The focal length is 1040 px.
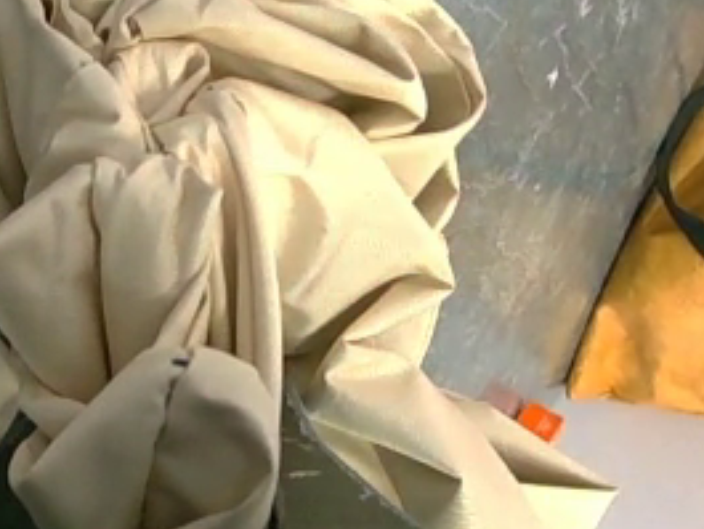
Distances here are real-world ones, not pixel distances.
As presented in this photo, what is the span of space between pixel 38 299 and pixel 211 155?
0.020 meters

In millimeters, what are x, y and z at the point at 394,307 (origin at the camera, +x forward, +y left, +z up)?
(125, -5, -5)

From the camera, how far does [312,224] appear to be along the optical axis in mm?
106

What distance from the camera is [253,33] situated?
0.102 m

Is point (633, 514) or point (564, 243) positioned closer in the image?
point (564, 243)

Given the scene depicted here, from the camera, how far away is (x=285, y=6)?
0.108 metres

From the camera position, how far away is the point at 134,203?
8.8 cm

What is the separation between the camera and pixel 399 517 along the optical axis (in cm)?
8.8

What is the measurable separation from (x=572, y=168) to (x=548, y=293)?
118mm

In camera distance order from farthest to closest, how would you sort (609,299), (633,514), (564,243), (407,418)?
(633,514) > (609,299) > (564,243) > (407,418)

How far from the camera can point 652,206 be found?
66.6 centimetres

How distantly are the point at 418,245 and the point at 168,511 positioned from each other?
45 millimetres

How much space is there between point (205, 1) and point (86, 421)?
43 millimetres

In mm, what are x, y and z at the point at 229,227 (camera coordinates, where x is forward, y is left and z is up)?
(95, 11, 3)

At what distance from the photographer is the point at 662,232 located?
66.5 cm

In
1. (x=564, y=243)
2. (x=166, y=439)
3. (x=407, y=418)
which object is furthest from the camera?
(x=564, y=243)

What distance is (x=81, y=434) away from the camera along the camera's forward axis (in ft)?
0.273

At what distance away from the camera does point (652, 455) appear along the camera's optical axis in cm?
82.9

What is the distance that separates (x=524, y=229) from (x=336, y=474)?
332mm

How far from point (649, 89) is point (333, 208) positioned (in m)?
0.431

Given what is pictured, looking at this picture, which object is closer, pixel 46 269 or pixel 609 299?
pixel 46 269

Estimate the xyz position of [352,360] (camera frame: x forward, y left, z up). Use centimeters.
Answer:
(12.5, 0.0, -1.1)

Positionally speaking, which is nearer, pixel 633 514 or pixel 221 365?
pixel 221 365
